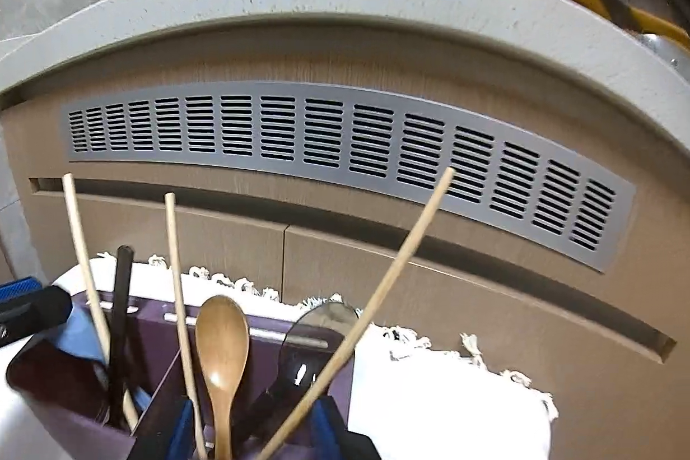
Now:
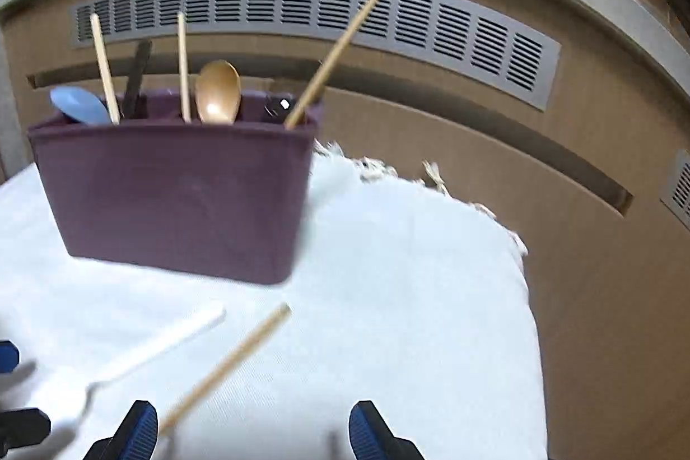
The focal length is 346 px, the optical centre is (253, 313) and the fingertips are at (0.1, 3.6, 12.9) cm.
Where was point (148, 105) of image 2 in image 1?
[140, 330]
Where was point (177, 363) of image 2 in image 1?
out of view
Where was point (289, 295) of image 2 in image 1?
out of view
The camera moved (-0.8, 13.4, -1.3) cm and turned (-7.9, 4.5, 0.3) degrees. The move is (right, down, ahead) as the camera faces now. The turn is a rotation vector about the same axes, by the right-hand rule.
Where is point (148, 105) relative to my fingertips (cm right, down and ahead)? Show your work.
In image 1: (140, 330)
Lens distortion: too large to triangulate
Depth ≈ 21.0 cm
Right of the camera ≈ -7.7 cm
Down from the camera ≈ -15.2 cm
Offset = (right, down, depth) - fingertips = (-7.7, -15.2, 21.0) - (0.1, 3.6, 12.9) = (-7.8, -18.8, 8.1) cm
Between the fingers? no
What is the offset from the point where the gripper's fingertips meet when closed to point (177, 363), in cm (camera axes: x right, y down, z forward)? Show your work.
In image 1: out of view, so can't triangulate
Depth ≈ 18.1 cm
Right of the camera ≈ -4.1 cm
Down from the camera ≈ 2.7 cm
Offset = (right, down, depth) - fingertips = (-4.1, 2.7, 18.1) - (0.1, 3.6, 12.9) = (-4.2, -0.9, 5.2) cm
Between the fingers? no
